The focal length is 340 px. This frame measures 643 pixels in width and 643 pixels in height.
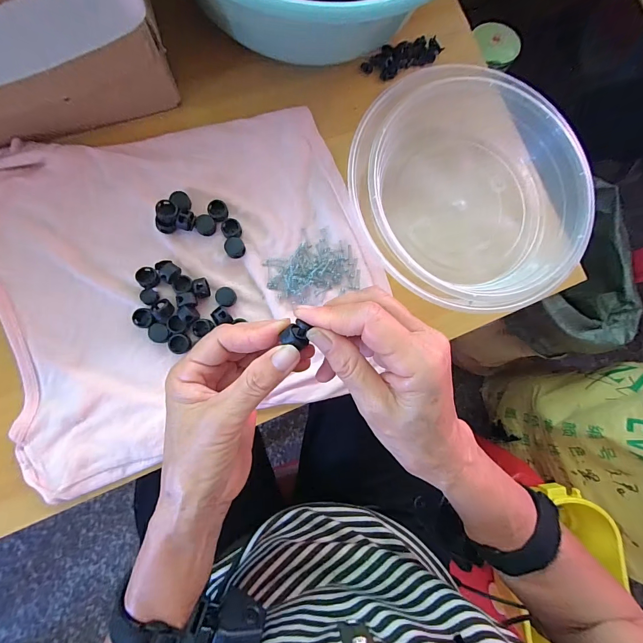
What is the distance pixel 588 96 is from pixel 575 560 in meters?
0.93

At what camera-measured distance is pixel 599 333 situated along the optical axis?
0.59 m

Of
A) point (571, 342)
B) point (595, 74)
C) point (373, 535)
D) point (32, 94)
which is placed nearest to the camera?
point (32, 94)

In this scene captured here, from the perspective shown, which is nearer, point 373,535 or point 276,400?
point 276,400

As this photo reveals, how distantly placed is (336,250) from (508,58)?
0.49 meters

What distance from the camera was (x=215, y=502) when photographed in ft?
0.71

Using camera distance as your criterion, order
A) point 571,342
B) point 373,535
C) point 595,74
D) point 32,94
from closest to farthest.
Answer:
point 32,94
point 373,535
point 571,342
point 595,74

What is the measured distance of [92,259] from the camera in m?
0.30

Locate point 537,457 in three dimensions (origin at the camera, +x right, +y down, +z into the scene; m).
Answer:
(0.433, 0.273, 0.692)

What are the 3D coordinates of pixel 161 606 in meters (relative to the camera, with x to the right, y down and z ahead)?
(-0.101, 0.179, 0.217)

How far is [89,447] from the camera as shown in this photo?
276 mm

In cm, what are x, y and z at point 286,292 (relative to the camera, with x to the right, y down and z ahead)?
(-3.2, -2.6, 30.6)

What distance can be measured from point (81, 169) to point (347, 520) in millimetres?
412

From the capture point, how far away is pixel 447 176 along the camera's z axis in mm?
344

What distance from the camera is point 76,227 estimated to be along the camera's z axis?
296mm

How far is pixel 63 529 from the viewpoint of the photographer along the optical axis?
73.3 cm

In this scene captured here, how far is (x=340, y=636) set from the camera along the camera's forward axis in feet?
0.76

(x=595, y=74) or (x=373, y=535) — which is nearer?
(x=373, y=535)

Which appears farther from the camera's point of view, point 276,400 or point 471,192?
point 471,192

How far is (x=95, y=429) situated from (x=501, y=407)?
0.78 metres

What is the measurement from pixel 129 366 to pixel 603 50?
1082 millimetres

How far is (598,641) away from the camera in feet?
0.79

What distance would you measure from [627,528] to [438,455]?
2.092 feet
